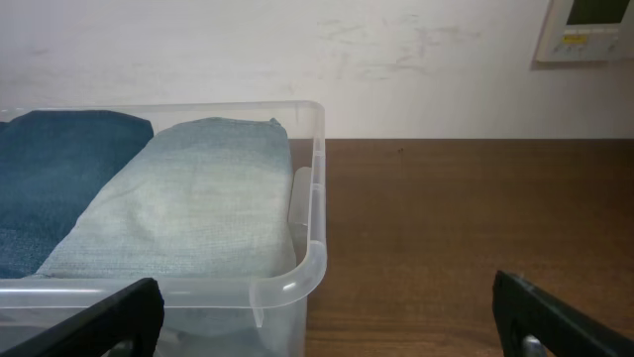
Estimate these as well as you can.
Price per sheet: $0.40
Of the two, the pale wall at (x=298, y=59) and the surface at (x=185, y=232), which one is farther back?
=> the pale wall at (x=298, y=59)
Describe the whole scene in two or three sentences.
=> A clear plastic container holding folded or bundled fabric, some dark blue and some pale grey-blue, sits on the left. Beside it is a dark brown wood-like surface, with a pale wall behind and part of a white device with a dark screen at the top right. Two black gripper fingers show at the bottom edge.
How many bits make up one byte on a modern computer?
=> Eight bits
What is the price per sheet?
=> $0.40
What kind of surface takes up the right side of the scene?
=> It is a dark brown surface that looks like wood.
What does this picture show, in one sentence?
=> It shows a clear plastic container with blue and greyish fabric in it, seen from between two black gripper fingers.
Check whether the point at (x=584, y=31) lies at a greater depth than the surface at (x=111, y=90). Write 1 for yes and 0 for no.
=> 0
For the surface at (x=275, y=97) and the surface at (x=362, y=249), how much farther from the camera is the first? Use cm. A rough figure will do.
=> approx. 25 cm
